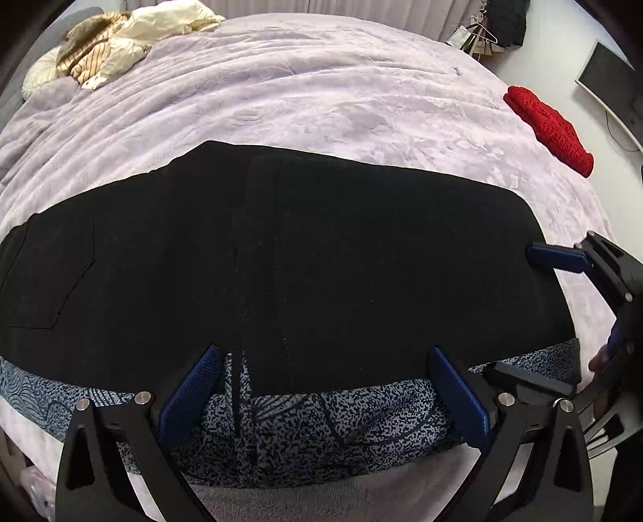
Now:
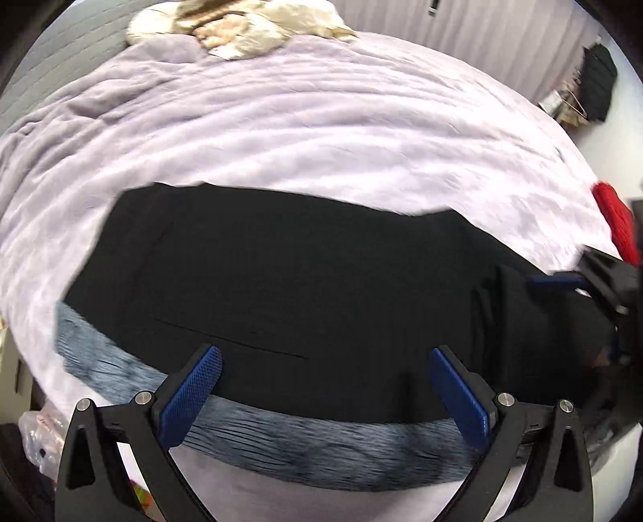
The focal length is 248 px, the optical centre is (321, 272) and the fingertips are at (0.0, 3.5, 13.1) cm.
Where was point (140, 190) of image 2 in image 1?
[5, 238]
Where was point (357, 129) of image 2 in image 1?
[176, 106]
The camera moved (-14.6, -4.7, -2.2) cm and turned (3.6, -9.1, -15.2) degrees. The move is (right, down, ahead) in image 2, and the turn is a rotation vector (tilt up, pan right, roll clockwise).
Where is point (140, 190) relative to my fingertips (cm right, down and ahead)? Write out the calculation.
In image 1: (5, 238)
Lens distortion: too large to triangulate
Estimated depth ≈ 17.4 cm
Right of the camera ≈ -16.7 cm
Down from the camera ≈ -7.6 cm
From the fingertips = (right, down, depth) − fingertips = (-16.7, -7.6, 17.4) − (0.0, 3.5, 13.1) = (-16.7, -11.1, 4.3) cm
Would closing now pinch that exact spot? no
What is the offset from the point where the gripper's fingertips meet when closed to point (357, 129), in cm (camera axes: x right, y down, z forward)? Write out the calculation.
In image 1: (176, 106)
Lens distortion: too large to triangulate
Estimated depth ≈ 26.9 cm
Right of the camera ≈ 4.4 cm
Down from the camera ≈ -17.7 cm
From the fingertips = (right, down, depth) − fingertips = (4.4, -17.7, 26.9) − (0.0, 3.5, 13.1) = (4.4, -21.2, 13.8) cm
Would closing now pinch that exact spot? no
